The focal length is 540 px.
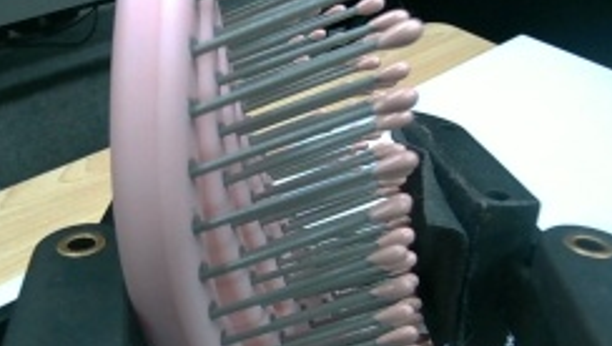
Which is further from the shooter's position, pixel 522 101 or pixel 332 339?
pixel 522 101

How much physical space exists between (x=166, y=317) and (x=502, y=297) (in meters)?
0.052

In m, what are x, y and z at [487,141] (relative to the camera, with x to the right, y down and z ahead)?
(0.129, -0.022, 0.400)

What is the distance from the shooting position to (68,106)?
1.532 m

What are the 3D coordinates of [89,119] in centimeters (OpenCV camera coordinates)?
(-61.1, -15.2, 148.7)

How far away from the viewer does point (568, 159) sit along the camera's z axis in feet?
1.281

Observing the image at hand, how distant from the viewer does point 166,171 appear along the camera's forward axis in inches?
2.42

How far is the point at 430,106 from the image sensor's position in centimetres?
43.4

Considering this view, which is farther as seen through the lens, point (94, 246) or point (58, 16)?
point (58, 16)

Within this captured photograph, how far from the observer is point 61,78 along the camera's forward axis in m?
1.642

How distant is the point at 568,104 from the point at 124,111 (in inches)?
17.80

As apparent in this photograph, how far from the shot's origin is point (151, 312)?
0.065 metres

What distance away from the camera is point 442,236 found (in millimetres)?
84

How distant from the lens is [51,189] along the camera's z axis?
35.2 cm

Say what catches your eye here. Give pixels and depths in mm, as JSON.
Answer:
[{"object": "brush", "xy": [154, 191], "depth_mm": 61}]

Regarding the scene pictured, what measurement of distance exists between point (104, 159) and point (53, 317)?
345 millimetres

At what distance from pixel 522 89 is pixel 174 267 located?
1.480 ft

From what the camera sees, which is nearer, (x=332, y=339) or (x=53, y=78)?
(x=332, y=339)
